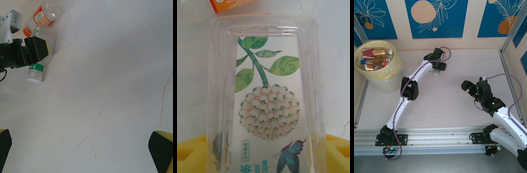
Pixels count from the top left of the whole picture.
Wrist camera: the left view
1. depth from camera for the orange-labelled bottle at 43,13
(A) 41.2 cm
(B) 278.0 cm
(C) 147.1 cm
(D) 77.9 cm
A
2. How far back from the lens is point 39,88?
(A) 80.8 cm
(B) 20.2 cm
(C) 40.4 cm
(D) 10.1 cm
C
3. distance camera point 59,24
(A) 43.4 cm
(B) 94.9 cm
A
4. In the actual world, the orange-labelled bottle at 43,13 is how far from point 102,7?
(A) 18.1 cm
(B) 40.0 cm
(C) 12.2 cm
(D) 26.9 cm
A
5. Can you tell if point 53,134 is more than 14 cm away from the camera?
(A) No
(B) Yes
B
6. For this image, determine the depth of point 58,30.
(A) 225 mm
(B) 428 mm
B
